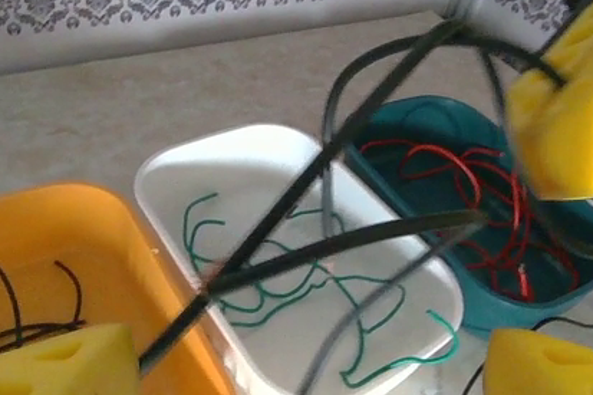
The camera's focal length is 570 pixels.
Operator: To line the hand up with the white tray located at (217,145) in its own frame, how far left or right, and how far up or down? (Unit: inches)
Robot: Left 3.1 in, then down 5.3 in
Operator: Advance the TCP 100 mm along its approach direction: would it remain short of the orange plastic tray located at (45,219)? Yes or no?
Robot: Yes
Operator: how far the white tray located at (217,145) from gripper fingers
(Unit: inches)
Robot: Roughly 15.5 in
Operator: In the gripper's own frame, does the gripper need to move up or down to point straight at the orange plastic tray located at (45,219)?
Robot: Down
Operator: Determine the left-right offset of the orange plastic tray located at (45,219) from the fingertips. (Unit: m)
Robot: Left 0.192 m
